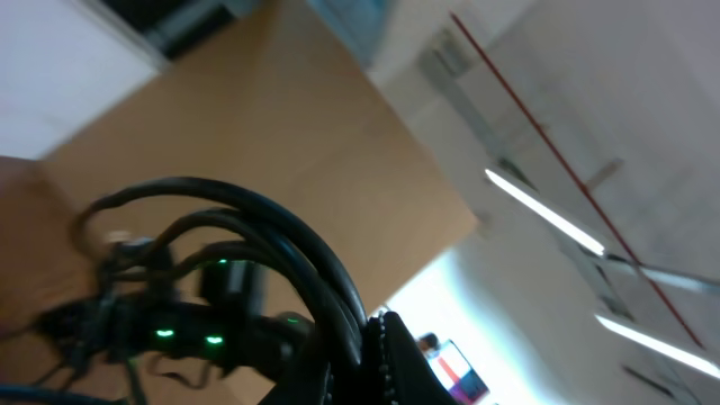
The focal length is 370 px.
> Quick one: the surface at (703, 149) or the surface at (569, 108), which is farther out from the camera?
the surface at (569, 108)
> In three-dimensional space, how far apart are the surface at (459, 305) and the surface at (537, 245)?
1.01 m
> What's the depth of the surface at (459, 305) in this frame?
3.60 m
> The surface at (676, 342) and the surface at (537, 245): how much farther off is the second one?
0.80 m
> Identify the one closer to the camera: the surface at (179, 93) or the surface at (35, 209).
the surface at (35, 209)
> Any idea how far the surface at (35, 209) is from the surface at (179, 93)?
0.39 m
